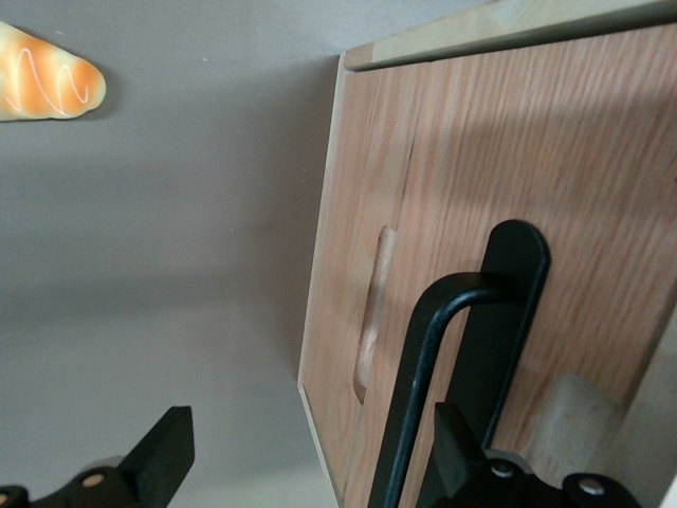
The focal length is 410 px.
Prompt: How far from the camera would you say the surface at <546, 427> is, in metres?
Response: It's 0.128 m away.

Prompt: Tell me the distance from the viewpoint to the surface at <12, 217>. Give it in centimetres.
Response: That's 32.0 cm.

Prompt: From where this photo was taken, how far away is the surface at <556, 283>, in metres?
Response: Somewhere near 0.126 m.

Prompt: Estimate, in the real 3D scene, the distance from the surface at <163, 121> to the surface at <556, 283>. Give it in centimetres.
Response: They're about 31.3 cm apart.

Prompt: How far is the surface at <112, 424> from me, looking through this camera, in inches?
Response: I'd say 16.1 in.

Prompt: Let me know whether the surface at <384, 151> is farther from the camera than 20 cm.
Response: yes

